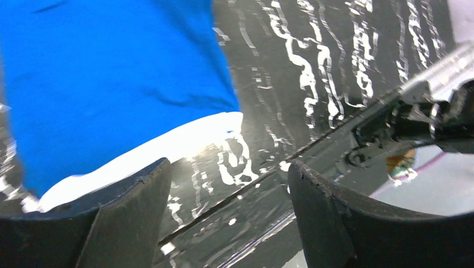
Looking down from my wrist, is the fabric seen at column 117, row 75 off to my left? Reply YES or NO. YES
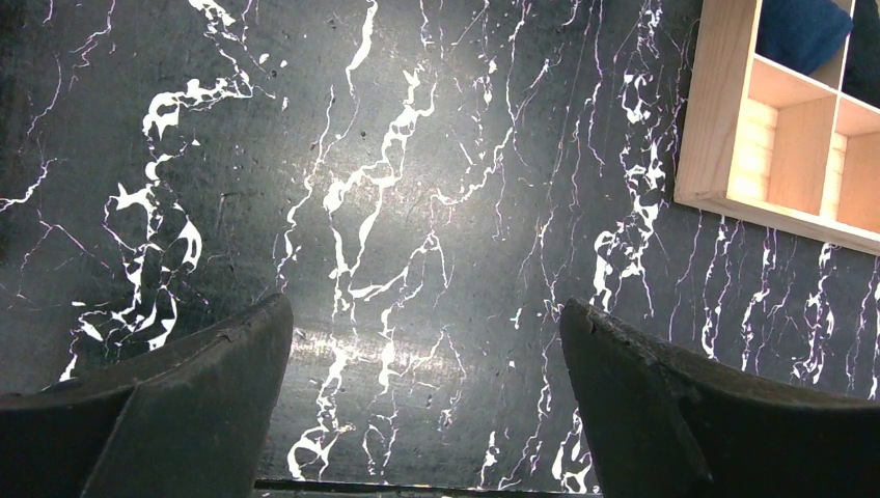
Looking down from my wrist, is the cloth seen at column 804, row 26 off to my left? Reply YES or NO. NO
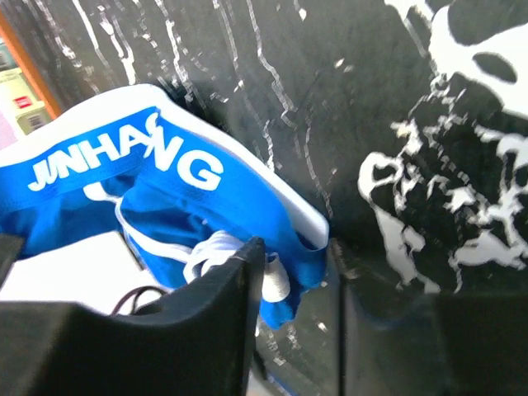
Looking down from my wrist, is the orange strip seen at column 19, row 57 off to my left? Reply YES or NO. YES
